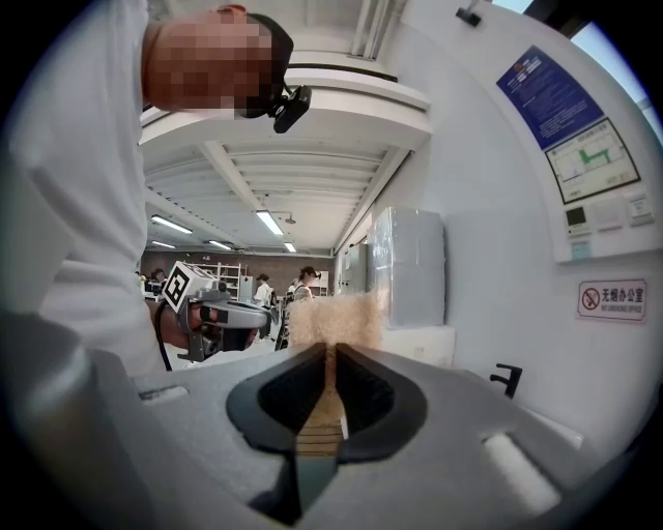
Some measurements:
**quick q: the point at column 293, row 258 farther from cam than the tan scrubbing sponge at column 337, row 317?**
Yes

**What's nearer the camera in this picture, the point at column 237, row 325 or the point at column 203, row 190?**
point at column 237, row 325

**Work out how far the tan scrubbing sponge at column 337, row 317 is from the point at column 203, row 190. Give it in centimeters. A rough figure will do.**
339

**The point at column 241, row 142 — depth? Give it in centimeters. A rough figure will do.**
132

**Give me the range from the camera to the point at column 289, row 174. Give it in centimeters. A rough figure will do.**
197

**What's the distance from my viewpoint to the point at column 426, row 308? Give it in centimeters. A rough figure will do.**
78

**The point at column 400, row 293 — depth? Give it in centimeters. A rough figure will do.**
78

